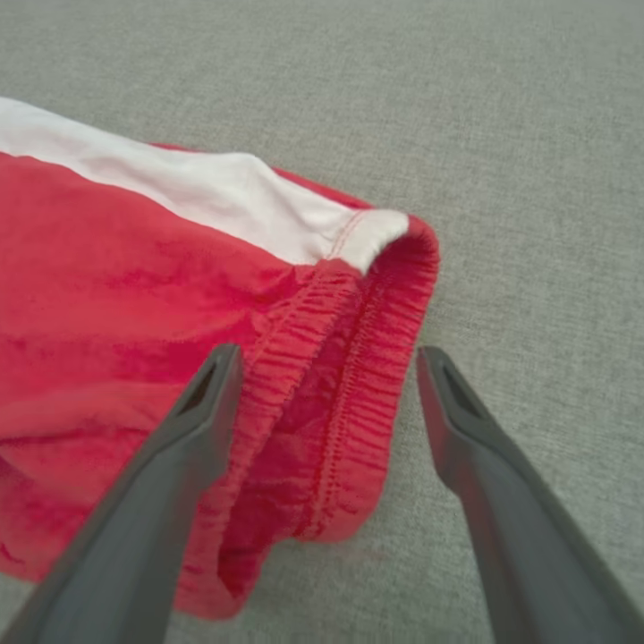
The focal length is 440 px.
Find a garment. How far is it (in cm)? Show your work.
Position in the image: (8, 262)
Endpoints: (8, 573), (110, 134)
Apparent size = √((110 - 8)² + (573 - 134)²) = 451 px
Physical size ≈ 15.3 cm
Depth = focal length · physical size / apparent size = 440 · 15.3 / 451 = 14.9 cm
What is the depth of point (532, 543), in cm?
6.3
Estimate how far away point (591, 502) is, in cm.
12.3
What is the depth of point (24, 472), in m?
0.128
